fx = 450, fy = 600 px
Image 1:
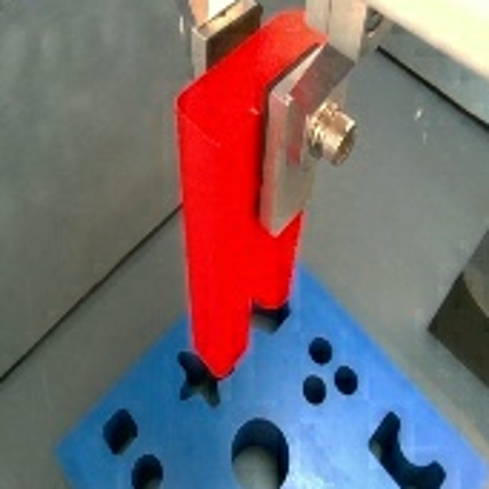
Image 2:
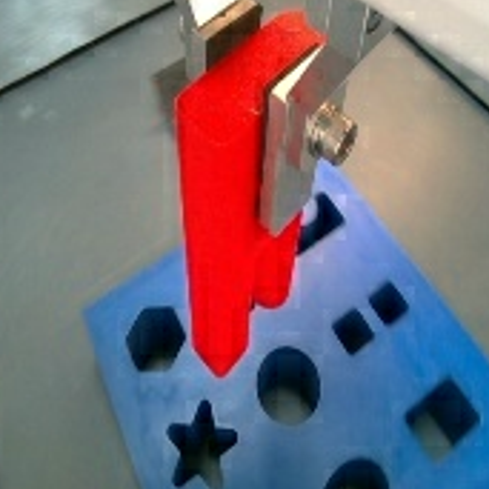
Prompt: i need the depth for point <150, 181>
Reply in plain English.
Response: Approximately 17.9 inches.

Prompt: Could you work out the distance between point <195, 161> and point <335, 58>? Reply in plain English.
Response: Best guess: 1.6 inches.

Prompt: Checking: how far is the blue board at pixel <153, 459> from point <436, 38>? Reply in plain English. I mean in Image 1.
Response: Straight line: 12.0 inches.

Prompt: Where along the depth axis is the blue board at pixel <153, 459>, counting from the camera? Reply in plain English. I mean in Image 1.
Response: About 12.8 inches from the camera.

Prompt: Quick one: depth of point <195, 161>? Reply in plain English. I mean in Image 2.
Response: Looks like 4.9 inches.

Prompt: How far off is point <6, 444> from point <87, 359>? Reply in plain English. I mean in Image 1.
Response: The distance is about 3.3 inches.

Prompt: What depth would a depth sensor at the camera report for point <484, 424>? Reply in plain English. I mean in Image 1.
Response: That's 15.4 inches.

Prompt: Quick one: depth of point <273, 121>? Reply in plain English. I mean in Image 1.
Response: Depth: 4.7 inches.

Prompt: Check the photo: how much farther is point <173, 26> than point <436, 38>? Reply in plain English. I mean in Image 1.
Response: 15.3 inches behind.

